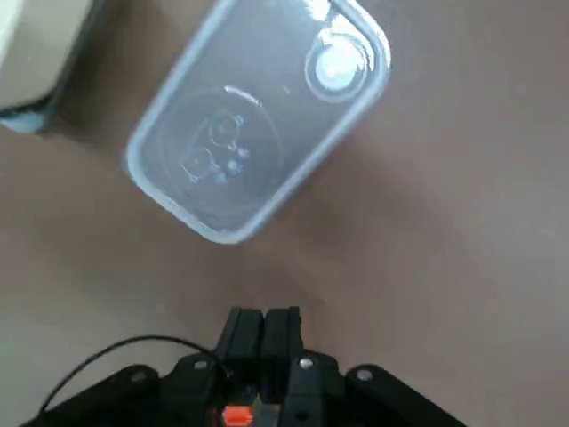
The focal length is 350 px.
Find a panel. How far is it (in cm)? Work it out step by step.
Location: (258, 124)
Edges: (190, 41), (320, 161)
Apparent size = √((320 − 190)² + (161 − 41)²) = 177 px
Real size ≈ 11.8 cm
Depth = focal length × real size / apparent size = 350 × 11.8 / 177 = 23.3 cm
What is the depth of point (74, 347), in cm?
33.9
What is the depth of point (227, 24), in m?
0.218
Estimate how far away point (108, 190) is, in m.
0.271
